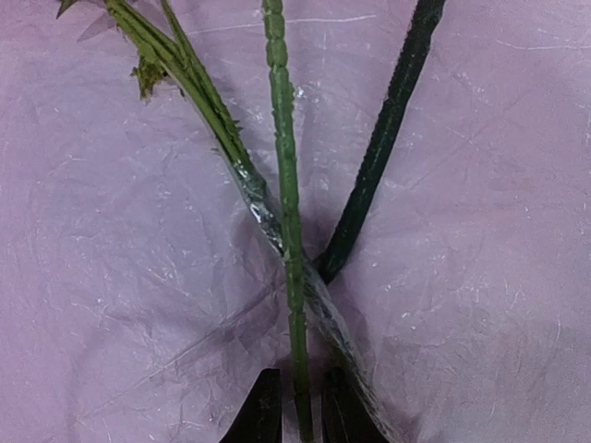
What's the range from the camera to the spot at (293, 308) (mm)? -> approx. 87 mm
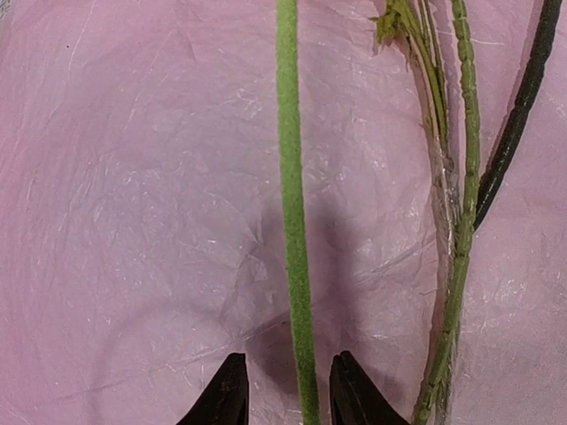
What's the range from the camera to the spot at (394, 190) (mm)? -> approx. 98 mm
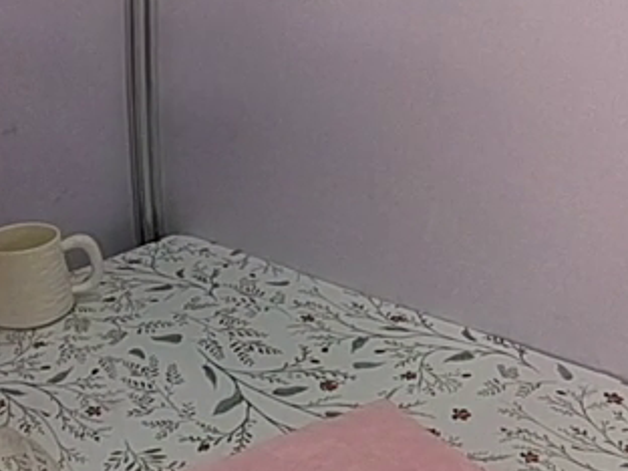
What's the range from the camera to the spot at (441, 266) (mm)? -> approx. 684 mm
